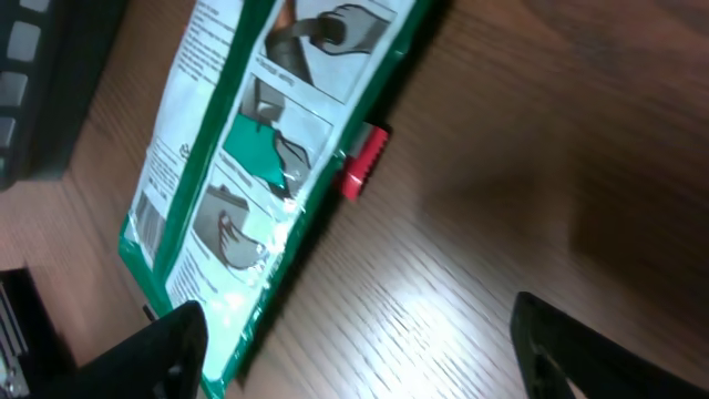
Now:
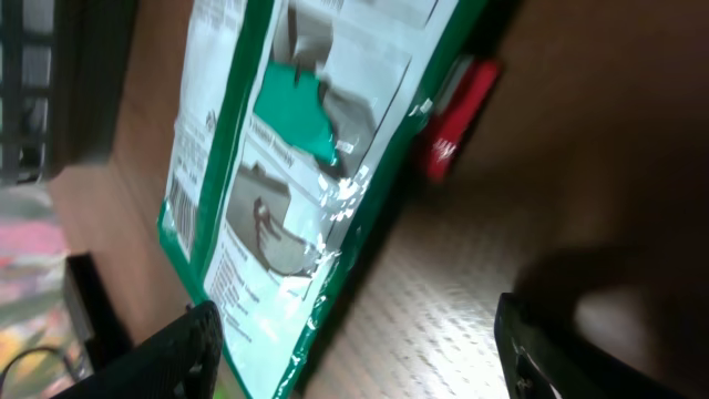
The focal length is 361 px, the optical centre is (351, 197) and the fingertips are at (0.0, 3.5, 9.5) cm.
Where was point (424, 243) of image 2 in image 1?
[343, 245]
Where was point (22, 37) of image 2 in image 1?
[4, 63]
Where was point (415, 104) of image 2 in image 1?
[336, 152]
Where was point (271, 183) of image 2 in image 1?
[234, 200]
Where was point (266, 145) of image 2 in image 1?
[231, 172]
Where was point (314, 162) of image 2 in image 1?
[267, 186]
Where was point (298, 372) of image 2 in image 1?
[246, 350]
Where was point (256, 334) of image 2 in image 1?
[212, 318]
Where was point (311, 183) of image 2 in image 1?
[265, 200]
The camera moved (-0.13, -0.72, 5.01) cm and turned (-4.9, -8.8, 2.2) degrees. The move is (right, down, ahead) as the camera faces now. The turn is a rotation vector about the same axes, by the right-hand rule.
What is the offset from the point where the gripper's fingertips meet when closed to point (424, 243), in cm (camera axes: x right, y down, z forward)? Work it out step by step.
Same point in image 1: (343, 245)
Lens distortion: small
With the camera's turn undone = (343, 245) rotated by (4.9, 8.8, -2.2) degrees = (400, 213)
Shift in y = 213 - 243 = -30 px
Pixels from centre = 213 - 197 = 16 px
Depth = (focal length * move down - pixels from centre * move ahead) / shift = (361 * (-0.72) - 16 * 5.01) / (-30) = (-259.92 - 80.16) / (-30) = -340.08 / (-30) = 11.3 cm
Right of the camera = (x - centre x) * depth / focal length = (424 - 351) * 11.3 / 361 = 2.3 cm
Down from the camera = (y - centre y) * depth / focal length = (243 - 197) * 11.3 / 361 = 1.4 cm
Offset = (right, down, depth) - fingertips = (2.3, 1.4, 11.3) - (0.0, 3.5, 9.5) = (2.3, -2.1, 1.8) cm
Between the fingers? no
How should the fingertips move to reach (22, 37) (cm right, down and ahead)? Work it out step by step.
Same point in image 1: (4, 63)
Lens distortion: small
With the camera's turn undone = (4, 63) rotated by (4.9, 8.8, -2.2) degrees = (84, 57)
Shift in x = 84 - 22 = 62 px
Pixels from centre = 84 - 351 = -267 px
Depth = (focal length * move right - pixels from centre * move ahead) / shift = (361 * (-0.13) - (-267) * 5.01) / 62 = (-46.93 - (-1337.67)) / 62 = 1290.74 / 62 = 20.8 cm
Right of the camera ~ -19.1 cm
Down from the camera ~ -9.4 cm
Offset = (right, down, depth) - fingertips = (-19.1, -9.4, 20.8) - (0.0, 3.5, 9.5) = (-19.1, -12.9, 11.3) cm
Between the fingers? no
